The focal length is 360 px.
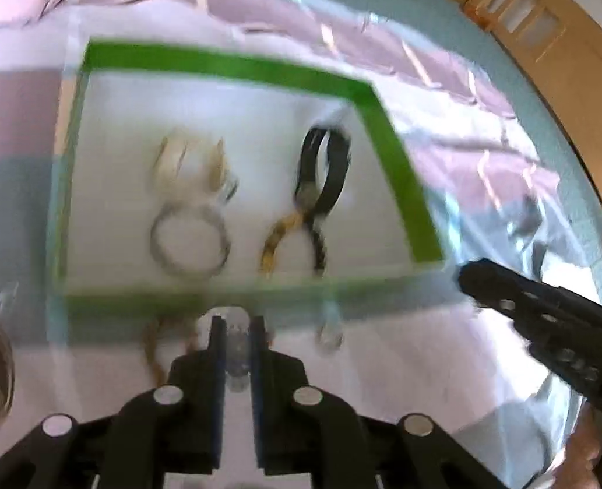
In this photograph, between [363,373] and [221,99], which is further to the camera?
[221,99]

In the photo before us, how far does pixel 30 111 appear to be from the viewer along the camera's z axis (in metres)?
0.234

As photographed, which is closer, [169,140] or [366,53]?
[169,140]

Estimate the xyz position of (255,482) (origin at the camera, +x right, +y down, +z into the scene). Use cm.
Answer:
(-2.4, 16.4, 20.6)

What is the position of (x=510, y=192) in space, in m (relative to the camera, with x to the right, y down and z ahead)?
(0.373, -0.086, 0.550)

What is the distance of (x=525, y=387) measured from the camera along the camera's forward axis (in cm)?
37.6

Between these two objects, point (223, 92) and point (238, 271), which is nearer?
point (238, 271)

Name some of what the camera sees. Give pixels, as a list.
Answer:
- black band [323, 169]
- amber-and-black strand [277, 234]
- silver bangle [190, 242]

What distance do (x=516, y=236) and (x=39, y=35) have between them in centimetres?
69.8

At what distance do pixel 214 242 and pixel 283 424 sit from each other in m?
0.205

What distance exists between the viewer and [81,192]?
0.230 meters

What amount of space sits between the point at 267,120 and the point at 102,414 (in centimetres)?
29.9

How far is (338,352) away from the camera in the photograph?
0.911 feet

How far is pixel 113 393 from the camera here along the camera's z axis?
0.624ft

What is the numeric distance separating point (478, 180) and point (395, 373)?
0.350m

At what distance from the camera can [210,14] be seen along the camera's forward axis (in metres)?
0.397

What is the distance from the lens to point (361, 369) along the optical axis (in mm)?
280

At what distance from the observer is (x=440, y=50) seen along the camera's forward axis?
66.9 centimetres
